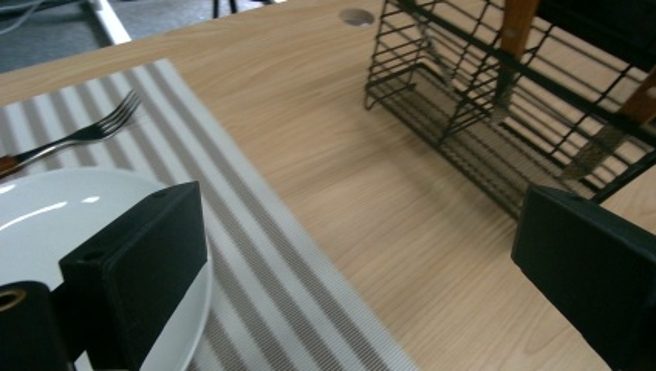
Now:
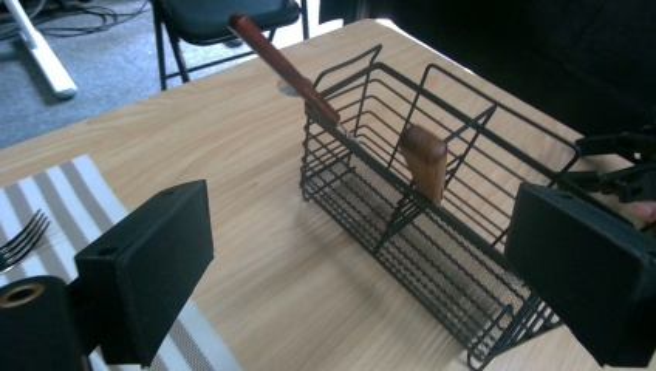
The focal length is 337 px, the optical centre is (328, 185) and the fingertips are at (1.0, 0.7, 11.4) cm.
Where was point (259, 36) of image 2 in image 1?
out of view
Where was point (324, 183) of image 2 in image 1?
[391, 90]
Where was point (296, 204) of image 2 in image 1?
[357, 112]
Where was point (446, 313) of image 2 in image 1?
[510, 204]
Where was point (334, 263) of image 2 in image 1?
[394, 162]
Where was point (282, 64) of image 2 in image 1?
out of view
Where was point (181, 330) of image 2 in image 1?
[253, 197]
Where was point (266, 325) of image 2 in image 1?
[330, 203]
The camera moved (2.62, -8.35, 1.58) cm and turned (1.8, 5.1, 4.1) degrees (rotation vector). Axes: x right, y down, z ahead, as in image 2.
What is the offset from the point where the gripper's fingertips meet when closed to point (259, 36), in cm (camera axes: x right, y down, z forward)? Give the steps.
Match in image 1: out of view, so can't triangulate
Depth ≈ 18.3 cm
Right of the camera = (x - centre x) × depth / focal length = (259 - 328) × 18.3 / 337 = -3.7 cm
Down from the camera = (y - centre y) × depth / focal length = (36 - 185) × 18.3 / 337 = -8.1 cm
From the fingertips = (right, down, depth) - fingertips = (-3.7, -8.1, 18.3) - (1.0, 0.7, 11.4) = (-4.7, -8.8, 6.9) cm
Would the fingertips close on that exact spot? no
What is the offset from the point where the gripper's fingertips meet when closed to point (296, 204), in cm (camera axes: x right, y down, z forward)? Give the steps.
Match in image 1: (357, 112)
Lens distortion: small
With the camera's turn undone = (357, 112) rotated by (-1.8, -5.1, -4.1) degrees = (322, 122)
Shift in y = 122 - 204 = -82 px
Pixels from centre = 122 - 185 = -63 px
Depth = (focal length × move down - pixels from centre × move ahead) / shift = (337 × (-8.35) - (-63) × 1.58) / (-82) = (-2813.95 - (-99.54)) / (-82) = -2714.41 / (-82) = 33.1 cm
Right of the camera = (x - centre x) × depth / focal length = (296 - 328) × 33.1 / 337 = -3.1 cm
Down from the camera = (y - centre y) × depth / focal length = (204 - 185) × 33.1 / 337 = 1.9 cm
From the fingertips = (right, down, depth) - fingertips = (-3.1, 1.9, 33.1) - (1.0, 0.7, 11.4) = (-4.1, 1.2, 21.7) cm
Would the fingertips close on that exact spot? no
